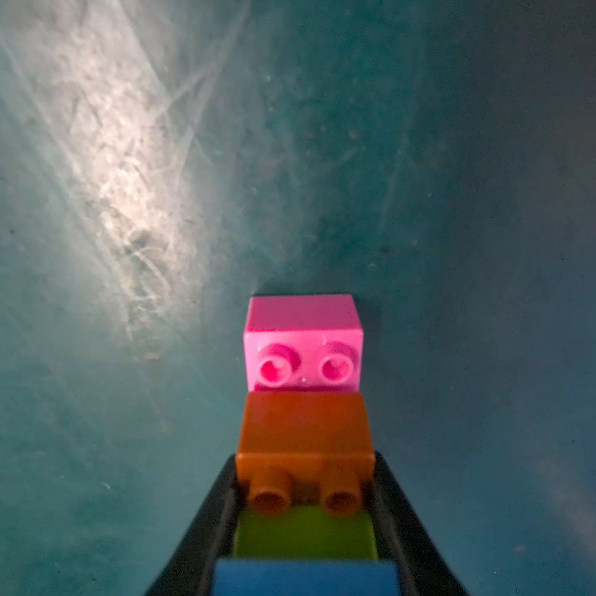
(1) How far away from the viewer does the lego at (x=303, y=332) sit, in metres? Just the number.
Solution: 0.089
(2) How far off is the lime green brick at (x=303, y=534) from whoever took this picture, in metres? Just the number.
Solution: 0.074
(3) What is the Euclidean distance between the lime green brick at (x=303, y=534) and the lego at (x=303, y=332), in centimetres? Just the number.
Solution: 4.2
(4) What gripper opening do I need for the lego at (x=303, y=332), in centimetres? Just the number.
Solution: 3.2
